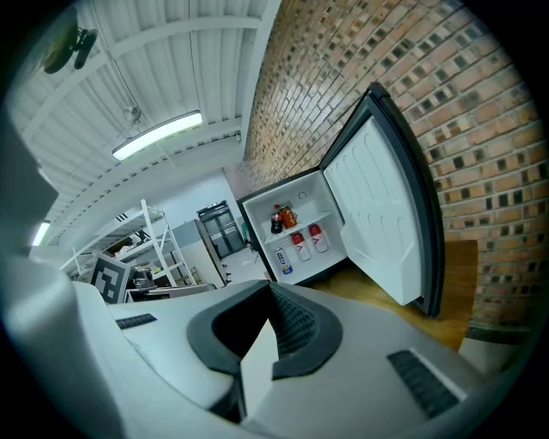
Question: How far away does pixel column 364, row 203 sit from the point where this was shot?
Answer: 33 centimetres

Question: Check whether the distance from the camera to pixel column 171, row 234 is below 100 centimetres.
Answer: no

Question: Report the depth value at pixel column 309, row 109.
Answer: 75 centimetres

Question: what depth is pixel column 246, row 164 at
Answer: 257 centimetres

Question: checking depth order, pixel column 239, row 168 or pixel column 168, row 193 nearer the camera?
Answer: pixel column 239, row 168

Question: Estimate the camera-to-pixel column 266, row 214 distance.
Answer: 74 centimetres

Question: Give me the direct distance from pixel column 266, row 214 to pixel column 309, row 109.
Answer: 80 centimetres

